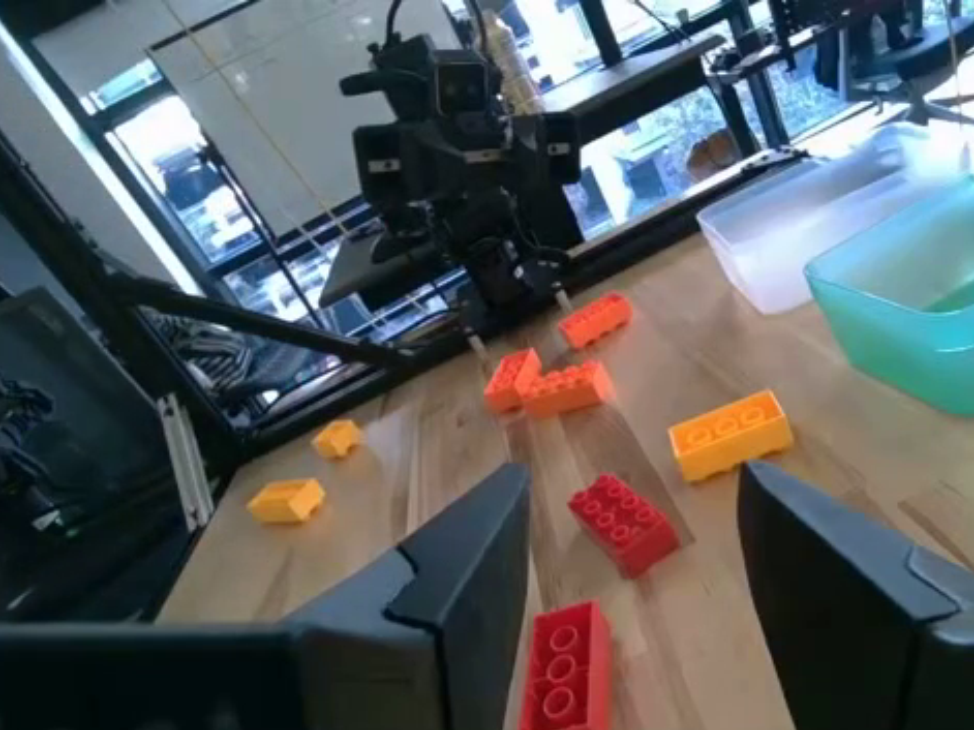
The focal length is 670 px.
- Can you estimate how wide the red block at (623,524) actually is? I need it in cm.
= 3.3
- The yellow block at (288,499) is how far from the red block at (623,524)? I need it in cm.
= 33.4
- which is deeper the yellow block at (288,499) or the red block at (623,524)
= yellow block
